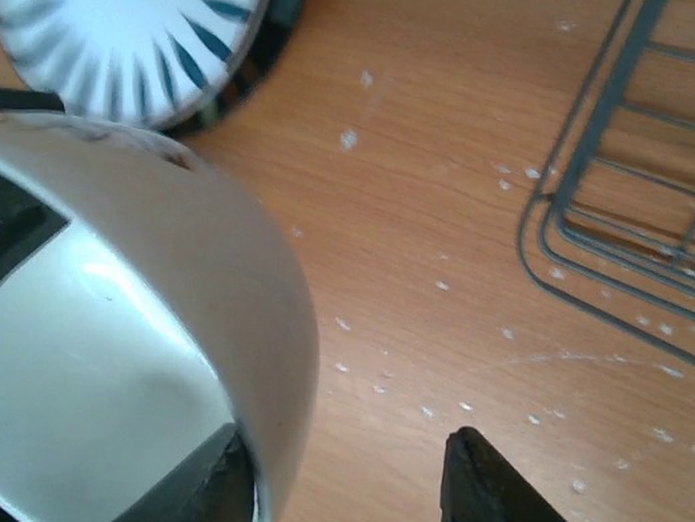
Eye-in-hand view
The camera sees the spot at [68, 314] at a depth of 15.8 centimeters.
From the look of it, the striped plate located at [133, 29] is 31.2 centimeters from the camera.
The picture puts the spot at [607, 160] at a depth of 28.5 centimeters.
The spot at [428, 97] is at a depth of 31.4 centimeters.
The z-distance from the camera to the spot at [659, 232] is 28.2 centimeters.
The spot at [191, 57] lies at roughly 29.8 centimeters from the camera.
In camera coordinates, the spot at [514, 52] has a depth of 29.4 centimeters.
